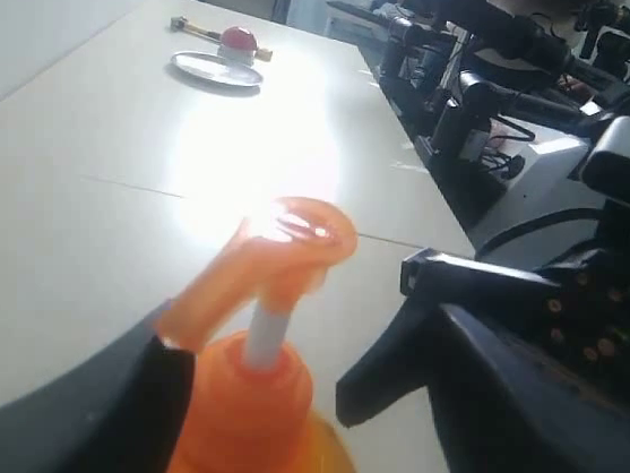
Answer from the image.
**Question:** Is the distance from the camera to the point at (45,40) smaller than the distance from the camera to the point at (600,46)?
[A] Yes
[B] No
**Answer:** A

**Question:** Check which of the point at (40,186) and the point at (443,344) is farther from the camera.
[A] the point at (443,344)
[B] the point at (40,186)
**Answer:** B

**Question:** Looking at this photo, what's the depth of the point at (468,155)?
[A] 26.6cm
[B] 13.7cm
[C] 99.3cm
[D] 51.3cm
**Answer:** C

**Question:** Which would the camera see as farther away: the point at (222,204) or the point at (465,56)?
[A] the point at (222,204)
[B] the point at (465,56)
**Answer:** B

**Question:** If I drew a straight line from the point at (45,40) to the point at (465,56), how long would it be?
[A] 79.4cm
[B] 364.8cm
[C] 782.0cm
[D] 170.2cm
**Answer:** A

